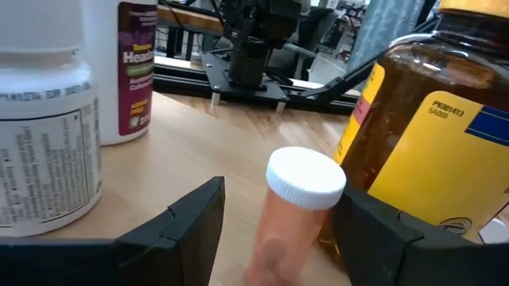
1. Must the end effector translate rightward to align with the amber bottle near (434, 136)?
Yes
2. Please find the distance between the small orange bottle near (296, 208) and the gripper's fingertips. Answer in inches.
1.1 in
